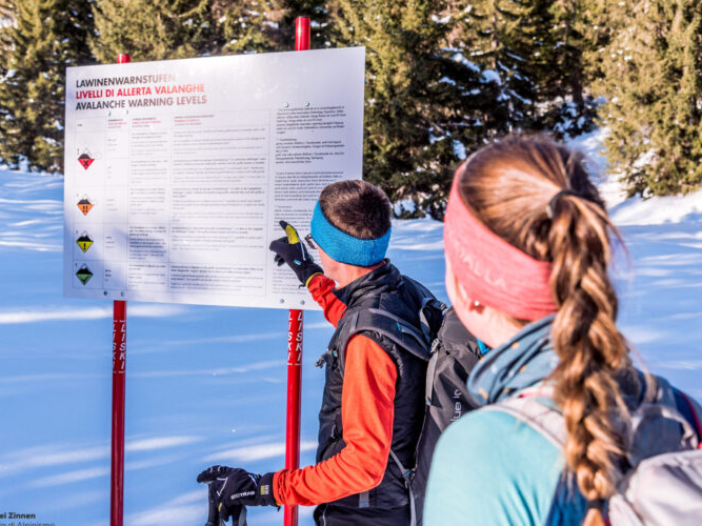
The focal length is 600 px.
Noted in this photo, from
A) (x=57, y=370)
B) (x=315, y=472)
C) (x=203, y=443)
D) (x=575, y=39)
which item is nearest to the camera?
(x=315, y=472)

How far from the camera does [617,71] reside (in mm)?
18517

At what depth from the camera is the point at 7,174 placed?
19.8 m

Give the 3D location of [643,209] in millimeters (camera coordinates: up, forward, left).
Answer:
(1469, 16578, -8082)

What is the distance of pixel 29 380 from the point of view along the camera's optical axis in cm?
484

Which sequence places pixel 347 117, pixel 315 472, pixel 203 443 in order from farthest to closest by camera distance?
pixel 203 443
pixel 347 117
pixel 315 472

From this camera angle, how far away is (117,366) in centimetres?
297

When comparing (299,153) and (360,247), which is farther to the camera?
(299,153)

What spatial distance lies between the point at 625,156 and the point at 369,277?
18224 millimetres

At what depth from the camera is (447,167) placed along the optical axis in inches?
705

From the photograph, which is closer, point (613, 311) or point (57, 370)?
point (613, 311)

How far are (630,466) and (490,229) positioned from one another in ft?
1.24

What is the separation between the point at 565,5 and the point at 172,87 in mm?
25670

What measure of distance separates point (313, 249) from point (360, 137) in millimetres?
520

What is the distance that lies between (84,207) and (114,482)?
135cm

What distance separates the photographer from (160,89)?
279 cm

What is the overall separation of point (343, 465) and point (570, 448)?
91 cm

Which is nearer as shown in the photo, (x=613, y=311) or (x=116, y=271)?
(x=613, y=311)

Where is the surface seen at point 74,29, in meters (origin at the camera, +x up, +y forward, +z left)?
(11.17, 28.37, 13.26)

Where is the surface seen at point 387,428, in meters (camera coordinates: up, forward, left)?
(-0.44, 1.60, -0.10)

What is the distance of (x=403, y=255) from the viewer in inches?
439

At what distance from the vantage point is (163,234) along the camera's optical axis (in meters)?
2.81

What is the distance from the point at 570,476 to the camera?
2.59ft
